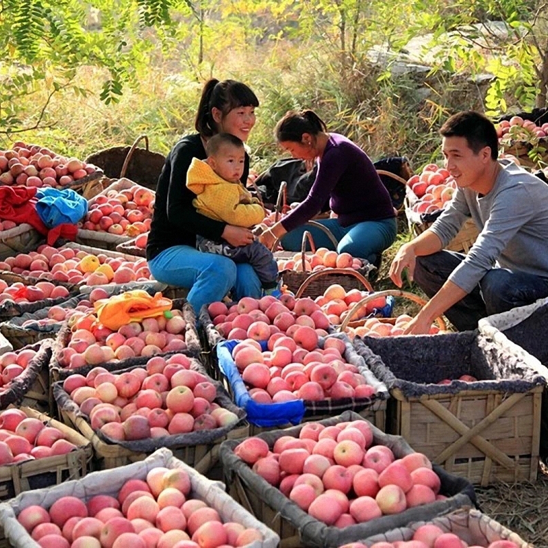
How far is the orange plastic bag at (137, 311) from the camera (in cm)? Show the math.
Edges: (98, 322), (171, 300)
Real size ≈ 34.8 cm
Apparent size = √((171 − 98)² + (322 − 300)²) = 76 px
Focal length ≈ 900 px
Distance = focal length × real size ÷ apparent size = 900 × 34.8 ÷ 76 = 412.1 cm
